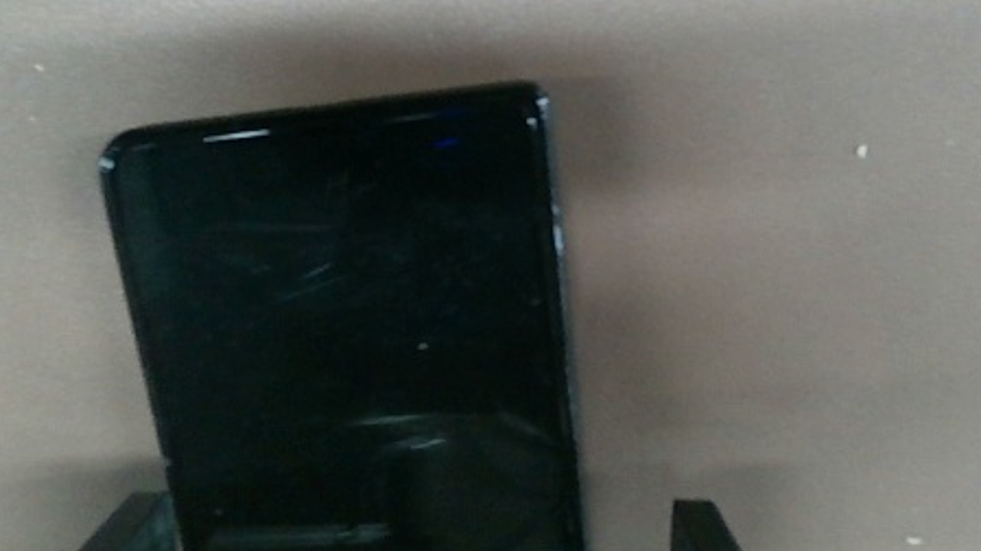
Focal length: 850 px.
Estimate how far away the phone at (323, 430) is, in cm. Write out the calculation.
True size ≈ 6.7 cm
Edge pixels: (162, 447), (571, 406)
Size in pixels = √((571 - 162)² + (447 - 406)²) = 411 px
Distance from the camera = focal length · true size / size in pixels = 850 · 6.7 / 411 = 13.9 cm
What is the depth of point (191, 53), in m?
0.135
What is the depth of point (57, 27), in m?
0.134
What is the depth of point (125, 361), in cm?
14.8
